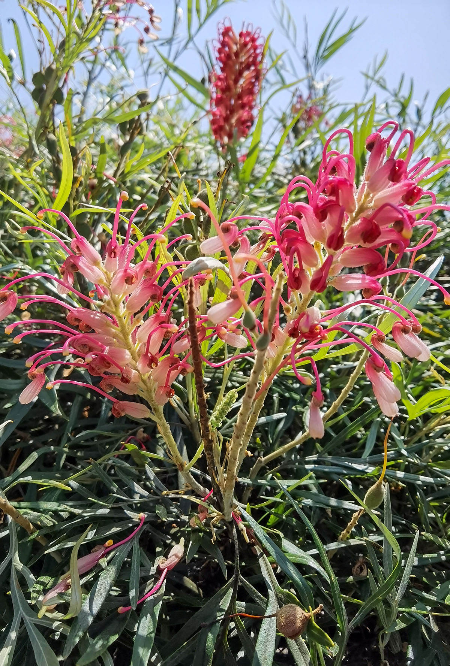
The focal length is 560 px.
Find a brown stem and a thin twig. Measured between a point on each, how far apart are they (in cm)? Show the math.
Brown stem: at (247, 406), depth ≈ 24.2 cm
Thin twig: at (201, 391), depth ≈ 24.1 cm
Gap in the image plane ≈ 2.1 cm
Depth gap = 24.2 - 24.1 = 0.1 cm
Distance = sqrt(gap in the image plane^2 + depth gap^2) = sqrt(2.1^2 + 0.1^2) = 2.1 cm
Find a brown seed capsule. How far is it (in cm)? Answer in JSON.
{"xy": [294, 620], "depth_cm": 24.3}
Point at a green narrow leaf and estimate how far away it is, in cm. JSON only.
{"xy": [325, 564], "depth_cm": 27.1}
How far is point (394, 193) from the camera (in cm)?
23.1
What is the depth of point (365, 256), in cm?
23.4
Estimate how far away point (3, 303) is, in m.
0.28
